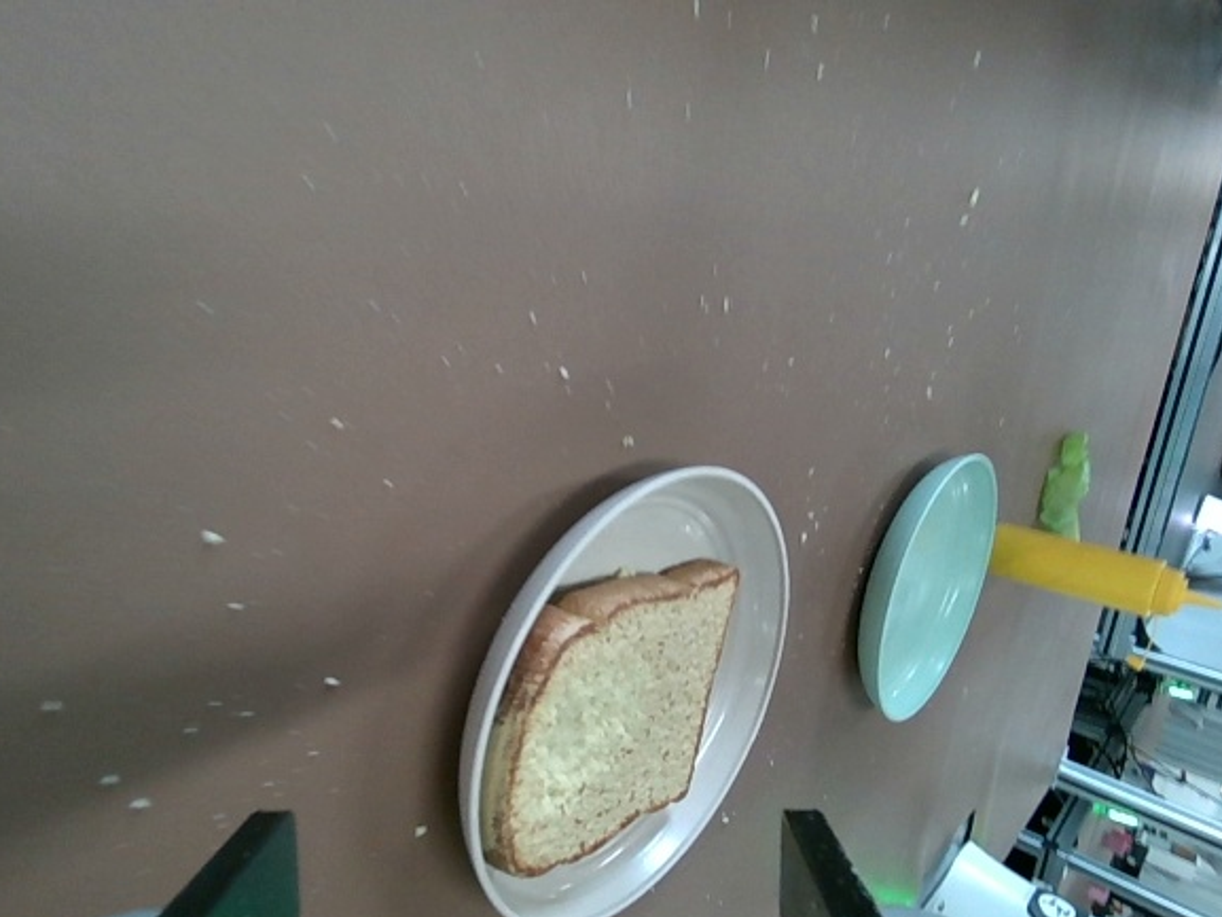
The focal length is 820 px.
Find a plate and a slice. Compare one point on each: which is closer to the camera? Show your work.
Plate: at (678, 517), depth ≈ 34.5 cm
Slice: at (598, 725), depth ≈ 31.0 cm
Depths: 31.0 < 34.5
Closer to the camera: slice
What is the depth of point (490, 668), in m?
0.269
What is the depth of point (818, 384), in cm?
42.3
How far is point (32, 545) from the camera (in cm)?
17.7
